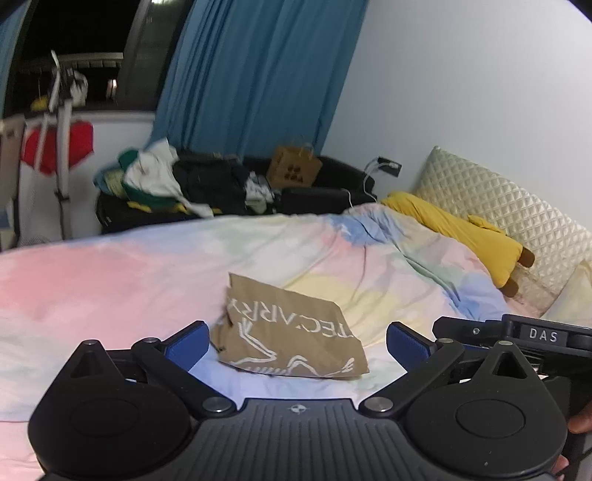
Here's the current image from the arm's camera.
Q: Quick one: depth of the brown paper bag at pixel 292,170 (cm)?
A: ~181.2 cm
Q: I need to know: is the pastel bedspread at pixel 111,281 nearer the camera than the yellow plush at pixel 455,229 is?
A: yes
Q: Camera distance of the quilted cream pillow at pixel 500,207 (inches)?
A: ~46.1 in
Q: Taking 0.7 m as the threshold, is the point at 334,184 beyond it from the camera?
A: yes
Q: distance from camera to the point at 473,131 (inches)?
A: ~47.6 in
